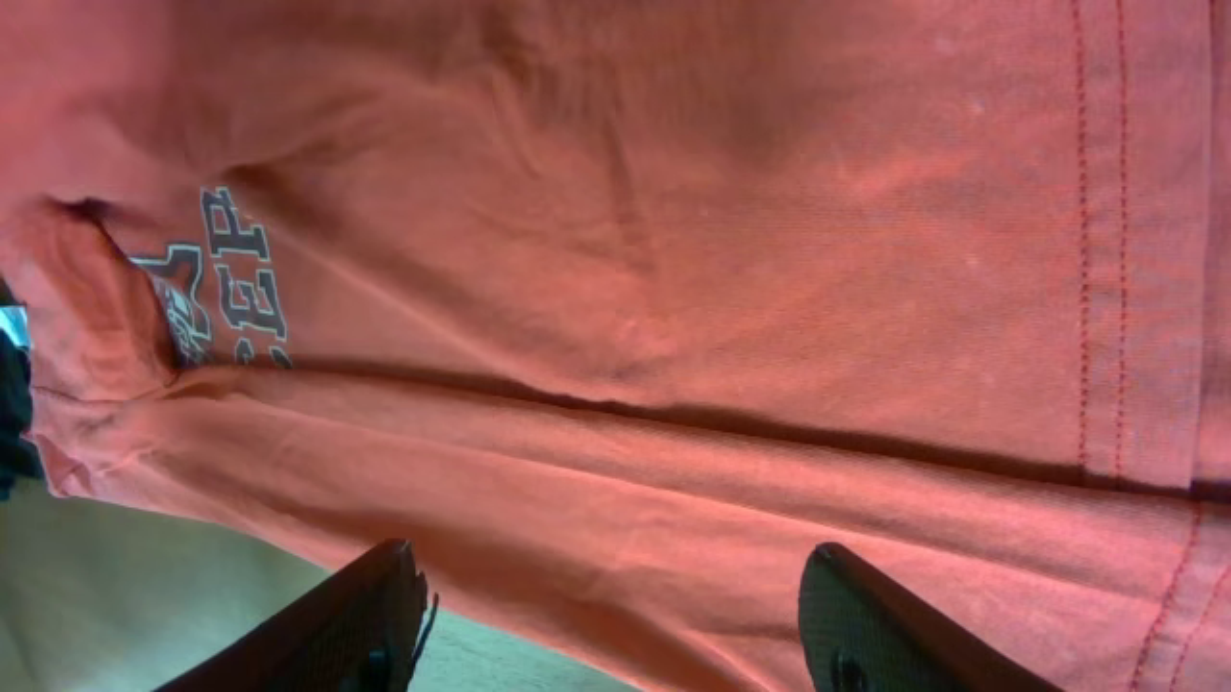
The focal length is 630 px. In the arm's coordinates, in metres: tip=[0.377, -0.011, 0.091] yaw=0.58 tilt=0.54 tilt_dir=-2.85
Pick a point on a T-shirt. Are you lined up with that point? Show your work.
T-shirt: at (622, 296)
Where the gripper would land: (785, 384)
Error right in the image ≈ -0.053 m
Error up in the image ≈ 0.019 m
Image right, in the arm's axes = (cos(yaw), sin(yaw)) = (cos(0.58), sin(0.58)) = (0.836, 0.548)
Image up, in the arm's axes = (-sin(yaw), cos(yaw)) = (-0.548, 0.836)
Move = error right × image right + error up × image up = -0.053 × (0.836, 0.548) + 0.019 × (-0.548, 0.836) = (-0.055, -0.013) m
Goal = tip + move = (0.377, -0.011) + (-0.055, -0.013) = (0.322, -0.024) m
Length of the move = √((-0.055)² + (-0.013)²) = 0.057 m
Lined up (within 0.02 m)? 0.057 ≥ 0.02, so no
